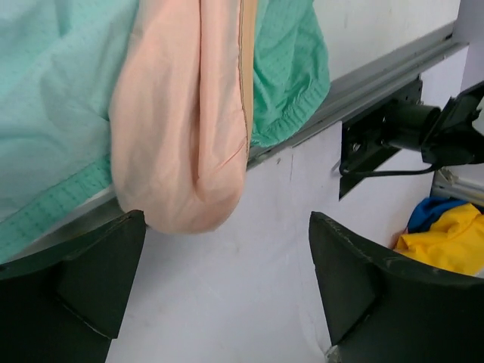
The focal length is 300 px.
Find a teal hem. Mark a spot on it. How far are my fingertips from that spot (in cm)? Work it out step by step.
Where the fingertips would meet: pixel (225, 217), depth: about 14.9 cm
Teal hem: pixel (32, 221), depth: about 18.7 cm
Ahead = object depth - fingertip depth = 18.7 - 14.9 = 3.8 cm
Right of the fingertips: about -12.4 cm
Down from the fingertips: about 0.7 cm
Distance = sqrt(ahead^2 + right^2 + down^2) = sqrt(3.8^2 + (-12.4)^2 + 0.7^2) = 13.0 cm
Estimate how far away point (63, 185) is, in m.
0.19
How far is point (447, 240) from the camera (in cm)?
58.4
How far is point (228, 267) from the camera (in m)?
0.32
